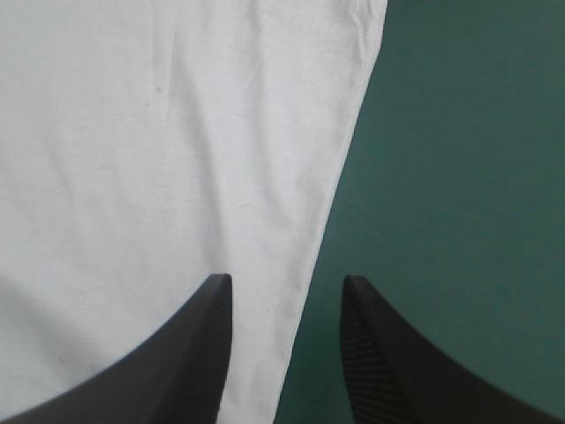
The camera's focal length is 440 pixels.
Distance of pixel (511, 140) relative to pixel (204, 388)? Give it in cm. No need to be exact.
29 cm
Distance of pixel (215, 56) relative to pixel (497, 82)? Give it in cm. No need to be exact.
21 cm
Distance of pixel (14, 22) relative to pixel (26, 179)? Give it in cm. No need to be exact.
14 cm
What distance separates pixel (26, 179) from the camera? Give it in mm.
312 mm
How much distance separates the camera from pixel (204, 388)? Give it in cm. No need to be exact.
9 cm
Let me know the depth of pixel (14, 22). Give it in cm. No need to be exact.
35 cm
